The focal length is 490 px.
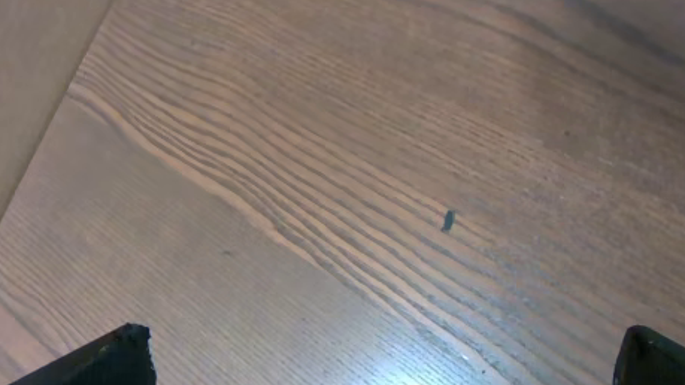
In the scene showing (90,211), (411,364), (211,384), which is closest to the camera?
(411,364)

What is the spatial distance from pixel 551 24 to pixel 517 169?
9.9cm

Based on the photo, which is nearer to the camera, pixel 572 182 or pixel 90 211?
pixel 572 182

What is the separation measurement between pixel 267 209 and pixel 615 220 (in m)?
0.235

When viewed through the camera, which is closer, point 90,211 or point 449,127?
point 449,127

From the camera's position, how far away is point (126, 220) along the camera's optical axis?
1.358ft

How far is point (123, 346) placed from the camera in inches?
3.56

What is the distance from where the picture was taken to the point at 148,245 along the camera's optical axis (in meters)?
0.402

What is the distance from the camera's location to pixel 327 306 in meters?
0.340

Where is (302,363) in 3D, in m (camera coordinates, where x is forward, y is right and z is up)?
(0.342, -0.027, -0.119)

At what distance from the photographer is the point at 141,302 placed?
399 millimetres

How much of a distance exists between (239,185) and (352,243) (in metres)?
0.103

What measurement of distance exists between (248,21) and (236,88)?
0.056m

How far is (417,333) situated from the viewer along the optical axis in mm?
315

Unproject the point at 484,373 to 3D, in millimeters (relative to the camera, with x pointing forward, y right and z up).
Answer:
(297, 88, -113)

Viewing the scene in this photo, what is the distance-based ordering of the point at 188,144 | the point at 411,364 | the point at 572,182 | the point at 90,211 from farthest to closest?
the point at 90,211, the point at 188,144, the point at 411,364, the point at 572,182

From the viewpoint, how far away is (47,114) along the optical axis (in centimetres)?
45.2

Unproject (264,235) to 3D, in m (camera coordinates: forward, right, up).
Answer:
(0.365, -0.057, -0.031)

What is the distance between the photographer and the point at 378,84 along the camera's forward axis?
13.61 inches

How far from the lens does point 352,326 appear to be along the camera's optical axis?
0.332 metres

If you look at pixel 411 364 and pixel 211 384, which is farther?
pixel 211 384

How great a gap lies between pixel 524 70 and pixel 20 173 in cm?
44.6

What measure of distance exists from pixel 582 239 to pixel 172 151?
0.314 metres
